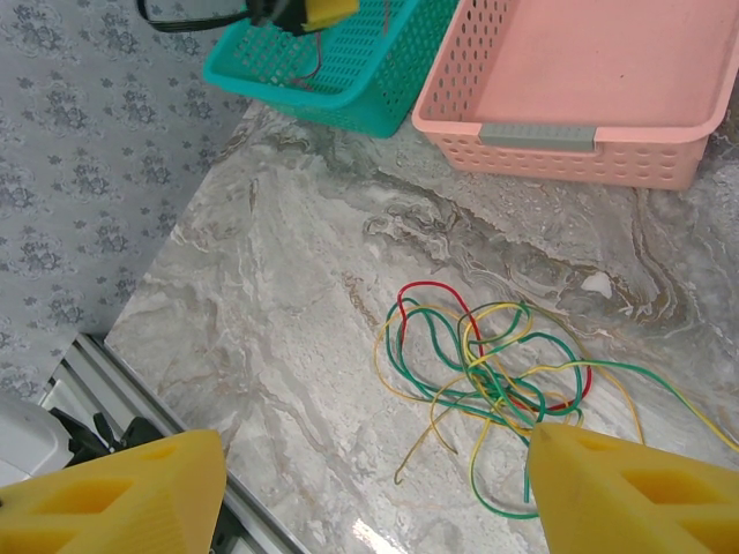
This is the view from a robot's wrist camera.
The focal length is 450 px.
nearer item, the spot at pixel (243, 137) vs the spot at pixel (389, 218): The spot at pixel (389, 218).
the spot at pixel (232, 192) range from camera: 23.2 in.
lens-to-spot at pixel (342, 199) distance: 19.3 in.
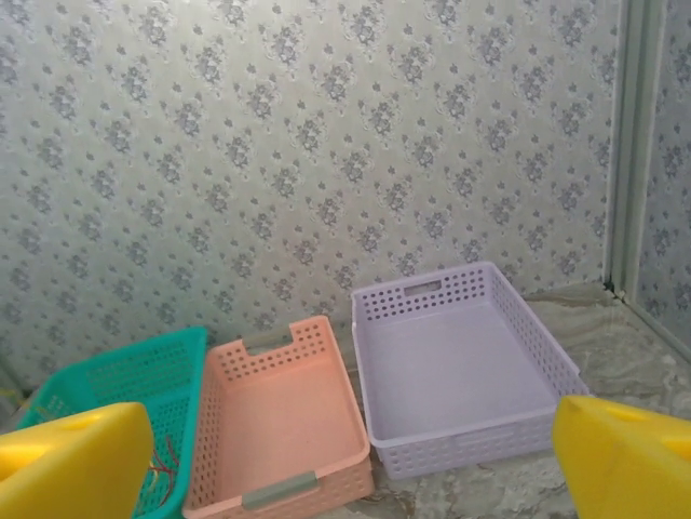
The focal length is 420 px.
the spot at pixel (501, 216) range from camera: 28.5 in.
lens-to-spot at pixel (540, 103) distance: 25.3 in.
